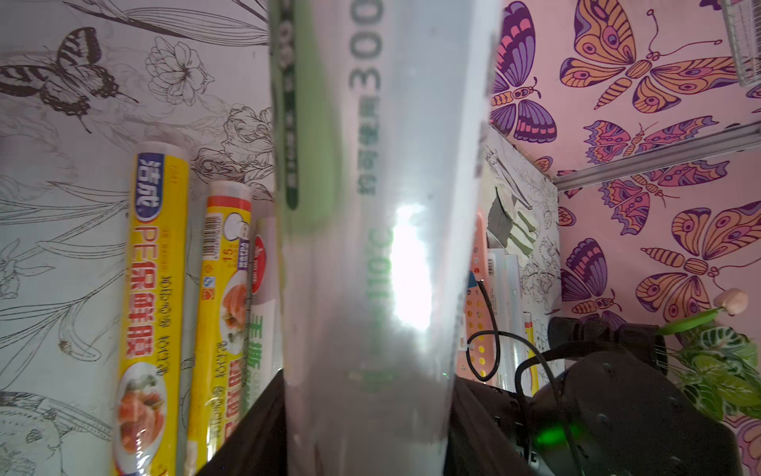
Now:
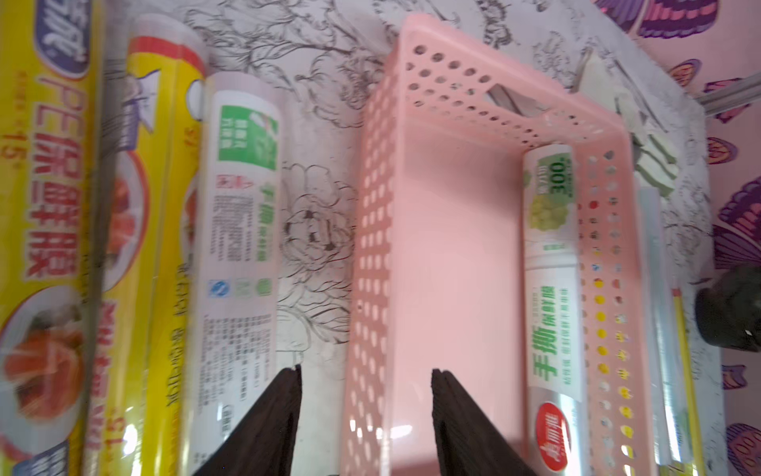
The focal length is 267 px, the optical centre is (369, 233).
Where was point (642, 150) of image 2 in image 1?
[513, 223]
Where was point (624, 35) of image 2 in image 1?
[504, 140]
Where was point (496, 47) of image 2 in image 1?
hidden
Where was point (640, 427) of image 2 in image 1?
hidden
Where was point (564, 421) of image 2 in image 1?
hidden
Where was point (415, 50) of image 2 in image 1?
hidden
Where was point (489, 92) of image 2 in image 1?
hidden
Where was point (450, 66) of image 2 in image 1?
hidden
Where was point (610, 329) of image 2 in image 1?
[480, 357]
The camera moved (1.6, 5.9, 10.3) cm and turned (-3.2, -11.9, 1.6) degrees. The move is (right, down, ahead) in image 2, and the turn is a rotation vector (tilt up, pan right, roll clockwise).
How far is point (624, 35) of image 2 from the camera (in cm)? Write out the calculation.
In image 1: (504, 140)
Lens distortion: small, but non-square pixels can throw off triangulation
Depth by eye ≈ 45.1 cm
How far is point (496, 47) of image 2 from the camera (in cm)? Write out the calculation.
In image 1: hidden, so can't triangulate
Depth by eye ≈ 31.8 cm
